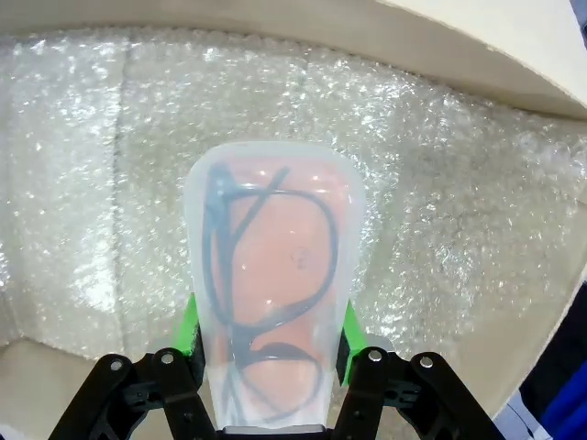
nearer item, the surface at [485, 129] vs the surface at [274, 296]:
The surface at [274, 296].
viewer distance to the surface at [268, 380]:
128 mm.
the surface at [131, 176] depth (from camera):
174 mm.
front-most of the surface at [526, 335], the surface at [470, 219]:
The surface at [526, 335].
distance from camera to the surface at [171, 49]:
144 mm.
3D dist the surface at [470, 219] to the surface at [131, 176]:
192 mm.
